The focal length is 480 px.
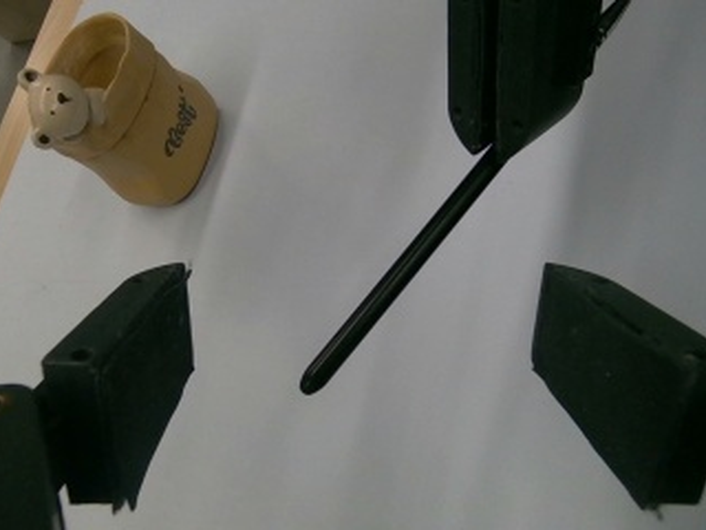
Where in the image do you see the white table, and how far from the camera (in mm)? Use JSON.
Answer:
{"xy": [307, 131], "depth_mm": 267}

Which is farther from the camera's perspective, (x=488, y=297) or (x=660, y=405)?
(x=488, y=297)

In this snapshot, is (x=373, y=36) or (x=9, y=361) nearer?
(x=373, y=36)

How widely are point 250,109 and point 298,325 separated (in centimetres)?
14.1

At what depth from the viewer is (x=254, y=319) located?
0.810ft

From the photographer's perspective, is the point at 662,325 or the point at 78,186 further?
the point at 78,186

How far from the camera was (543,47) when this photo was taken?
100mm

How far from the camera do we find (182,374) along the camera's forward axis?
3.58 inches

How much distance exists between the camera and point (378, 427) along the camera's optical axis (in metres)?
0.21

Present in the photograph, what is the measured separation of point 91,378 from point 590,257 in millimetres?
186

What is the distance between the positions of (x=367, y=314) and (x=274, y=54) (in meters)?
0.25

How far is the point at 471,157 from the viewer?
0.741 feet

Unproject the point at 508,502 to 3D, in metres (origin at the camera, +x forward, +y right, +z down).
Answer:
(0.183, 0.057, 0.088)

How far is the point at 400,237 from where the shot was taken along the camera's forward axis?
8.98 inches

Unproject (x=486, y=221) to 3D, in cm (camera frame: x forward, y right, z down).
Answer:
(21.5, 5.8, -1.9)

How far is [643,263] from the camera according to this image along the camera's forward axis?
18.8cm

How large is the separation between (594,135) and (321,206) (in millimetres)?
127

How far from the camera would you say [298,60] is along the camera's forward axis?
284mm
